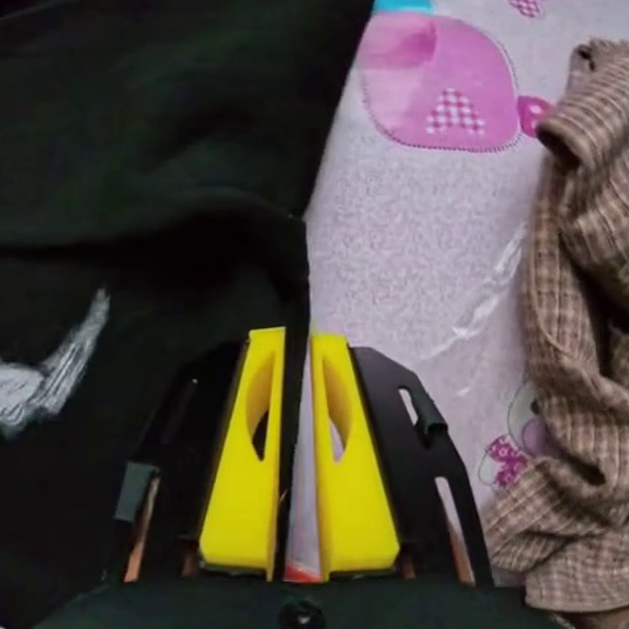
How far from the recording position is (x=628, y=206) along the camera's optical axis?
156mm

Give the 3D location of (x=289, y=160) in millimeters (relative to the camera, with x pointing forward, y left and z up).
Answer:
(201, 14, 88)

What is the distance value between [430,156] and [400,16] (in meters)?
0.119

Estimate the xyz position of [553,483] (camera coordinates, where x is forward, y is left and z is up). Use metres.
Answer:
(0.202, -0.161, -0.111)

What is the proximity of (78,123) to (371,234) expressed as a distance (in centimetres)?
21.3

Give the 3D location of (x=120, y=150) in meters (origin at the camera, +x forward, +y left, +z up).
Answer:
(0.203, 0.122, 0.105)

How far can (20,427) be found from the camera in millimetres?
218

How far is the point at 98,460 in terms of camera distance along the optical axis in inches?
8.71

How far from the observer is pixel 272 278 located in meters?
0.210

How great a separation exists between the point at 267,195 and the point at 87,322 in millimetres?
143

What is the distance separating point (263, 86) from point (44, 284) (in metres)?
0.193

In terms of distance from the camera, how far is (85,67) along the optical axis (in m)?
0.196

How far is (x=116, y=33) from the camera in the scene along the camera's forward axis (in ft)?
0.628

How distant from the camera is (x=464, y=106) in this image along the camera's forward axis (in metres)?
0.229

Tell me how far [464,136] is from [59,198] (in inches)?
10.95

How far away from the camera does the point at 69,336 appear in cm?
21.7

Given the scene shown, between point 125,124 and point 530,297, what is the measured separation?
0.278 meters

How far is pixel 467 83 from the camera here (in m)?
0.229
